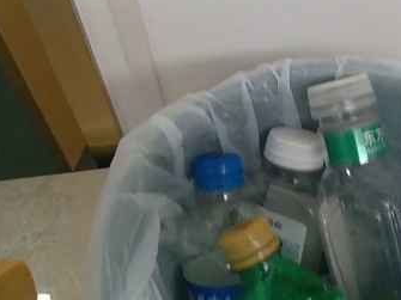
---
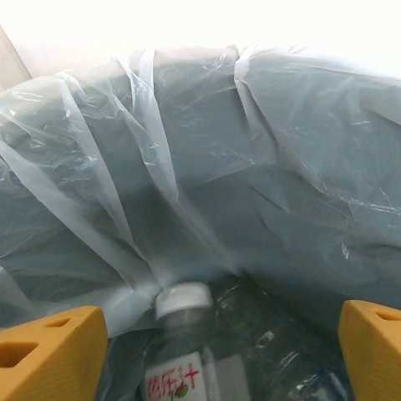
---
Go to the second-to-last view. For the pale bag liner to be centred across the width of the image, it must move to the right.
